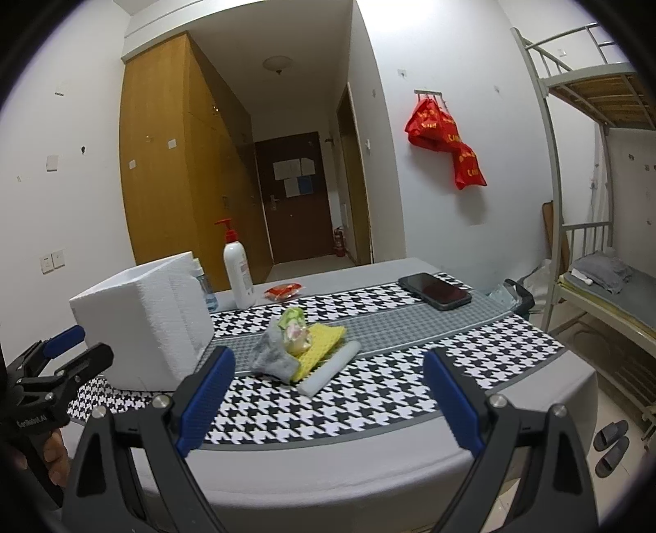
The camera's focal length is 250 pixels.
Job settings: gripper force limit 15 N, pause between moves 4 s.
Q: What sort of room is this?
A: A dorm-like room with a bunk bed
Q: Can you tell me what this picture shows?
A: Two black grippers with blue pads face a cloth-covered table holding a white box-like object, a bottle with a red top, a dark phone and a small pile of cloths, in a room with a metal bunk bed and wooden cabinets.
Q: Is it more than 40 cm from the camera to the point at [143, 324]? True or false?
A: false
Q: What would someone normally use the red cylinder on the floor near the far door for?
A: Putting out fires
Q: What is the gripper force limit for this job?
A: 15 N
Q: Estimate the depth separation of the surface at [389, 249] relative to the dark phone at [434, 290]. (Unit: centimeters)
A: 137.0 cm
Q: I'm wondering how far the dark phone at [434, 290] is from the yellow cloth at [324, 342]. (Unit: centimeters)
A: 24.5 cm
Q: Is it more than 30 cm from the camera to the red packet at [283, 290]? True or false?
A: true
